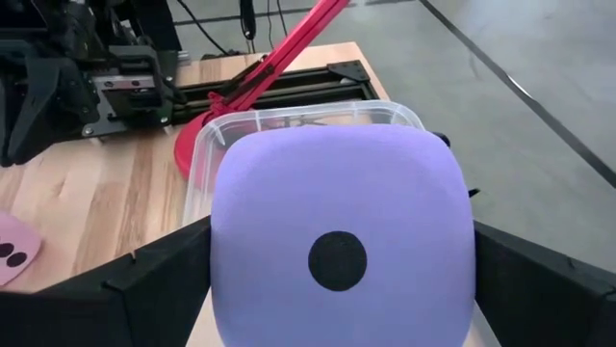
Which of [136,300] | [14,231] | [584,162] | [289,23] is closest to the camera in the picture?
[136,300]

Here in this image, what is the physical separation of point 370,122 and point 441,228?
0.23 meters

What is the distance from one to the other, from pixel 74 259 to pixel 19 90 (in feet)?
0.68

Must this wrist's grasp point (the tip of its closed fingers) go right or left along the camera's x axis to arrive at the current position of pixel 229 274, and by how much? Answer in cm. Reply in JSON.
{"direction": "left", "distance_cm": 3.3}

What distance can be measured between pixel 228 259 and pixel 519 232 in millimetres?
1522

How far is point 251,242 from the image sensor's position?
3.53 inches

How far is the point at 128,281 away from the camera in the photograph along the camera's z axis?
6.2 centimetres

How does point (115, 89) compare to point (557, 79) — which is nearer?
point (115, 89)

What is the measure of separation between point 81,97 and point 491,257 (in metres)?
0.29

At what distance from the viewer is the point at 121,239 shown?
0.36 metres

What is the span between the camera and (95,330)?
5.3 cm

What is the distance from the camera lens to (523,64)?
2.07 metres

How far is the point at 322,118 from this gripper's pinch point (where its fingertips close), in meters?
0.21

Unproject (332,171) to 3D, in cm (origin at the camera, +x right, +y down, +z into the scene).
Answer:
(0.7, -0.1, 9.0)

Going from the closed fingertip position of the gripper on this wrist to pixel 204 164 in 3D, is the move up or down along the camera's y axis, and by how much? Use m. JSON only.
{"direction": "up", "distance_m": 0.027}

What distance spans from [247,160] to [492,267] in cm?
7.5

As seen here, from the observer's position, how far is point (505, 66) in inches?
81.25

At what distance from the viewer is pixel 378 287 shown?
3.48 inches

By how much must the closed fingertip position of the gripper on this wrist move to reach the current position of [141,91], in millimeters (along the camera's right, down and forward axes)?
(-161, -93, 172)

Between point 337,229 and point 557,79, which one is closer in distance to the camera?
point 337,229

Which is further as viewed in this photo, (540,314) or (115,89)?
(115,89)

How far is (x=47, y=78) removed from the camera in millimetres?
223

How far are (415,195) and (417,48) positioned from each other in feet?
7.98

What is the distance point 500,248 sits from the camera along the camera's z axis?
0.08 meters

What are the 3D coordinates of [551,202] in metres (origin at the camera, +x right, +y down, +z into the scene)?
(1.083, 0.126, 1.390)

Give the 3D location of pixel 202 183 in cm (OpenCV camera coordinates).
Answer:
(-8.1, 0.7, 23.9)

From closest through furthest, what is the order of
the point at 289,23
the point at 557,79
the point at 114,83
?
the point at 114,83, the point at 557,79, the point at 289,23
